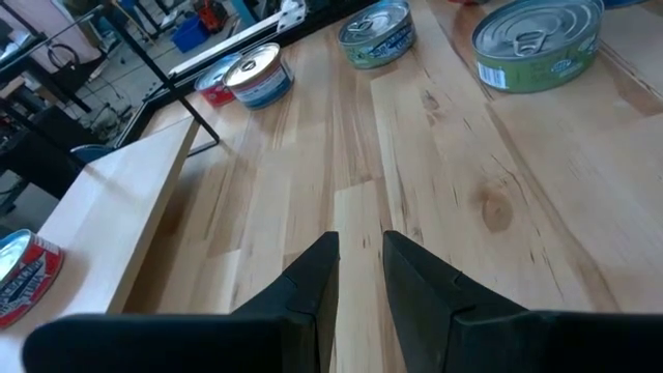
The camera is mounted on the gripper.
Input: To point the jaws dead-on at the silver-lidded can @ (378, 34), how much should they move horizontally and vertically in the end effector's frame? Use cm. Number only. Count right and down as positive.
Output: +4, -9
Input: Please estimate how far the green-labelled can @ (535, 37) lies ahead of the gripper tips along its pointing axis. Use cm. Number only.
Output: 17
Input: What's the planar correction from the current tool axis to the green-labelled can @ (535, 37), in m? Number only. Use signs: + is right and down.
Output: +0.14, -0.08
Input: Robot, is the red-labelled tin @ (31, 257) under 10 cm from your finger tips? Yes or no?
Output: no
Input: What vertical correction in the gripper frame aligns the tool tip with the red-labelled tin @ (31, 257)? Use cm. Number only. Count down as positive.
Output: +10
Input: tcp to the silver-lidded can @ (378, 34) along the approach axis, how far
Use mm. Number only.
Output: 290
